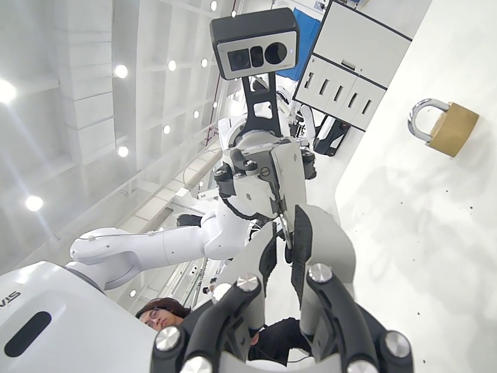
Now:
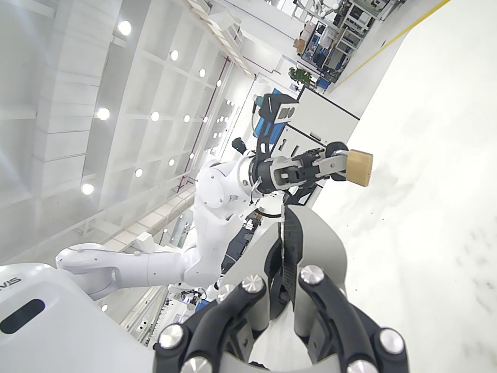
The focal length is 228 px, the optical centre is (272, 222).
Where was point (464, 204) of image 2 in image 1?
out of view
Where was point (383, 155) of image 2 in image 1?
[471, 92]
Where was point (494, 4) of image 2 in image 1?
out of view
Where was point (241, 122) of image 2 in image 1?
hidden
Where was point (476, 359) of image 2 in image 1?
out of view
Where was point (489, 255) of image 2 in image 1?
out of view
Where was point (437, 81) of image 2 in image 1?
out of view
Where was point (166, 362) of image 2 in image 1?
on the gripper
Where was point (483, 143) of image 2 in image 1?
out of view
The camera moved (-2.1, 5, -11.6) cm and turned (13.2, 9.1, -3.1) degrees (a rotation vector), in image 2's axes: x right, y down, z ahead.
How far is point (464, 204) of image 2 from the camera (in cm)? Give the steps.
Match in image 1: out of view, so can't triangulate
Depth: about 20.4 cm
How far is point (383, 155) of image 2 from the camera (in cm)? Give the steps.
Match in image 1: (471, 92)
Lens distortion: too large to triangulate
Depth: about 39.8 cm
